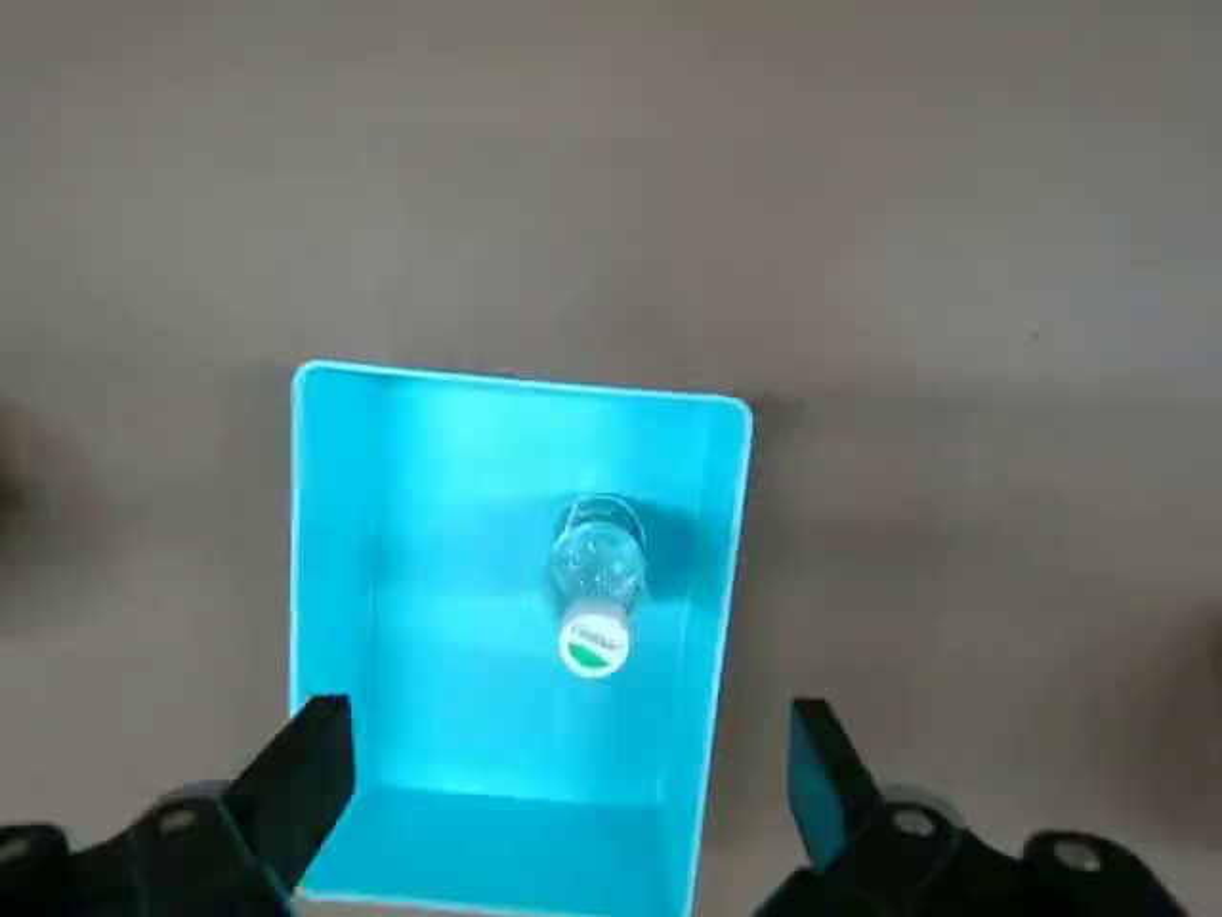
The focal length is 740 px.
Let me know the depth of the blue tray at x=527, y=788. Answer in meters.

0.53 meters

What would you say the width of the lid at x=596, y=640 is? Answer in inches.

1 inch

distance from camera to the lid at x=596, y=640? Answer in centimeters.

32 centimeters

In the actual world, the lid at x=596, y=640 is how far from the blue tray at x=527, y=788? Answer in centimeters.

27 centimeters

